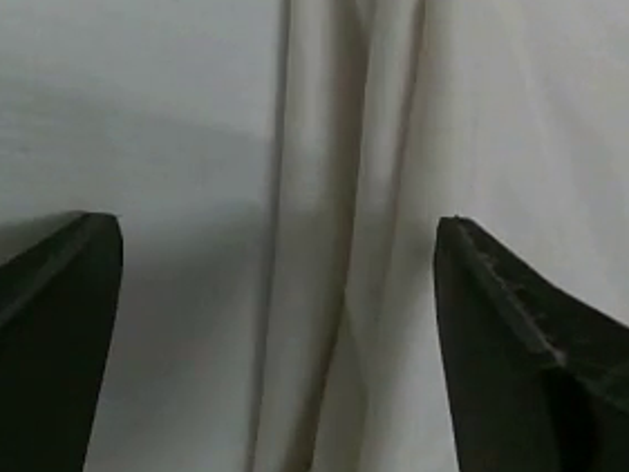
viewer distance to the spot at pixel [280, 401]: 0.189 m
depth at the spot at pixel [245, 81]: 0.157 m
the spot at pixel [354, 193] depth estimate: 0.180 m
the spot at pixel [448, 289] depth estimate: 0.130 m
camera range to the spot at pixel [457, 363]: 0.124 m
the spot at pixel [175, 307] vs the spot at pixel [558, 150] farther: the spot at pixel [558, 150]
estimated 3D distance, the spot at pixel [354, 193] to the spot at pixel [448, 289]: 0.054 m
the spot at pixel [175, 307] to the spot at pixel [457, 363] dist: 0.061 m
